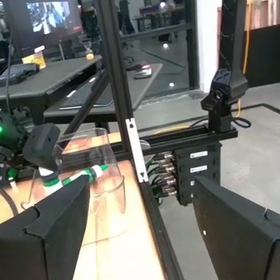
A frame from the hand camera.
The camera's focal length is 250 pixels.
**Question:** How far from the camera would you say point (272, 53) is? Reply in plain English.
**Answer:** Roughly 344 cm from the viewpoint.

**Question:** What's the distance from my viewpoint to point (240, 149)? Reply in plain English.
**Answer:** It's about 233 cm away.

**Question:** If you stretched a string from point (246, 141) straight to point (191, 64), how long would it be? Reply in plain English.
**Answer:** I'd say 156 cm.

**Question:** How much distance separates the camera from point (207, 45)? Reply in plain English.
**Answer:** About 325 cm from the camera.

**Question:** how far away is point (147, 34) from point (271, 176)
Reply in plain English.
**Answer:** About 242 cm.

**Question:** What is the depth value of point (246, 141)? Reply in plain English.
**Answer:** Looks like 243 cm.

**Question:** Which would the camera see as farther away: point (271, 176) or point (147, 34)? Reply in plain English.
**Answer:** Point (147, 34), I'd say.

**Question:** Distance from camera to point (191, 64): does it exceed 200 cm? Reply YES or NO.
**Answer:** YES

